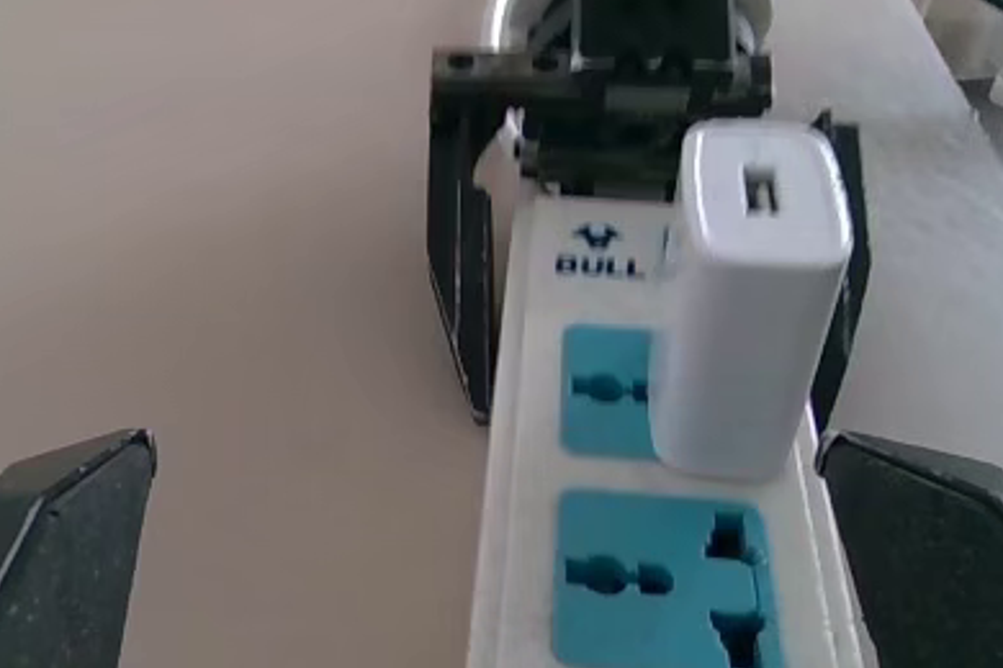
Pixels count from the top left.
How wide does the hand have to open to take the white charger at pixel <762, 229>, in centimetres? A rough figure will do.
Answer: 2 cm.
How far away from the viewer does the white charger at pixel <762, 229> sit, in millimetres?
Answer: 142 mm.
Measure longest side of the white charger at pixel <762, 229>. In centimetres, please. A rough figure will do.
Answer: 6 cm.
